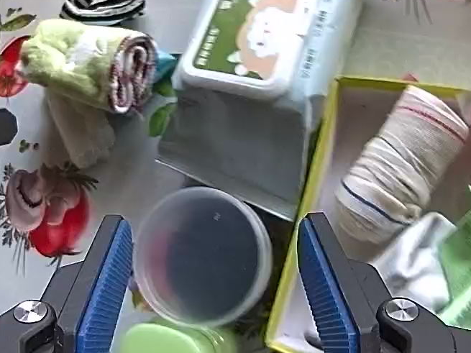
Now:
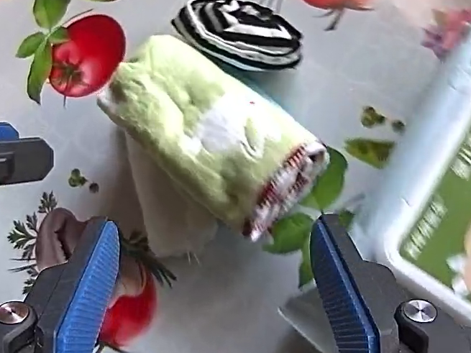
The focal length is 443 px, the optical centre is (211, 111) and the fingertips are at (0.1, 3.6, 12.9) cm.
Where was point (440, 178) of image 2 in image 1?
[211, 15]
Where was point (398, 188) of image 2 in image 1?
[191, 36]
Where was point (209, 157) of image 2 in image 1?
[79, 68]
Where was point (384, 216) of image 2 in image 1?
[184, 52]
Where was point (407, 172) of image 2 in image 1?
[195, 25]
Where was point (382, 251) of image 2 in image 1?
[183, 71]
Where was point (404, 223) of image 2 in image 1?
[194, 49]
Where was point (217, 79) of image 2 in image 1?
[81, 27]
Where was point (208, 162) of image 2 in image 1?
[79, 70]
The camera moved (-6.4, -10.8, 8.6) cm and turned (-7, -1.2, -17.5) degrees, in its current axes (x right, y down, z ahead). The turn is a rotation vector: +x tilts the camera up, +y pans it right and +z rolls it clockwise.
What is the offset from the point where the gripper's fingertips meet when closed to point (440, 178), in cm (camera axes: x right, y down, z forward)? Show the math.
Same point in image 1: (211, 15)
Lens distortion: significant, but it mostly cancels in the depth
Corrected for the turn = (211, 15) rotated by (7, 1.2, 17.5) degrees = (259, -37)
Shift in y = -37 − 178 = -215 px
Pixels from centre = -37 − 111 = -148 px
Depth = (focal length × move down − pixels from centre × move ahead) ÷ shift = (443 × (-10.8) − (-148) × 8.6) ÷ (-215) = (-4784.4 − (-1272.8)) ÷ (-215) = -3511.6 ÷ (-215) = 16.3 cm
Right of the camera ≈ 9.4 cm
Down from the camera ≈ 2.8 cm
From the fingertips = (right, down, depth) − fingertips = (9.4, 2.8, 16.3) − (0.1, 3.6, 12.9) = (9.3, -0.8, 3.4) cm
Between the fingers? no
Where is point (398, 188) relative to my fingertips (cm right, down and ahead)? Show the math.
Same point in image 1: (191, 36)
Lens distortion: significant, but it mostly cancels in the depth
Corrected for the turn = (191, 36) rotated by (7, 1.2, 17.5) degrees = (232, -22)
Shift in y = -22 − 188 = -210 px
Pixels from centre = -22 − 111 = -133 px
Depth = (focal length × move down − pixels from centre × move ahead) ÷ shift = (443 × (-10.8) − (-133) × 8.6) ÷ (-210) = (-4784.4 − (-1143.8)) ÷ (-210) = -3640.6 ÷ (-210) = 17.3 cm
Right of the camera ≈ 7.9 cm
Down from the camera ≈ 3.2 cm
From the fingertips = (right, down, depth) − fingertips = (7.9, 3.2, 17.3) − (0.1, 3.6, 12.9) = (7.8, -0.4, 4.4) cm
Between the fingers? no
